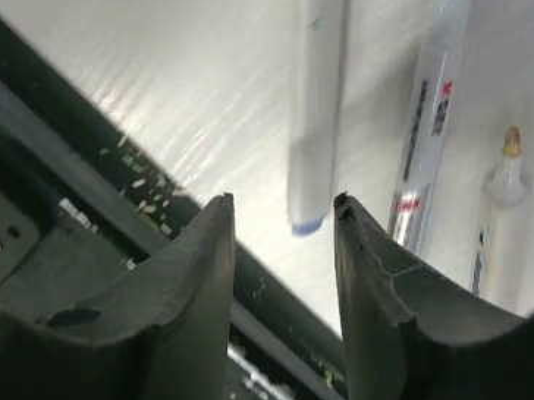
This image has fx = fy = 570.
Is the white pen near (x=440, y=56) within 20 millimetres of the gripper's line of approach? Yes or no?
No.

The white pen near (x=440, y=56): how far in front of the fingers, along the direction the hand points in millimetres? Tell me briefly.
22 millimetres in the pointing direction.

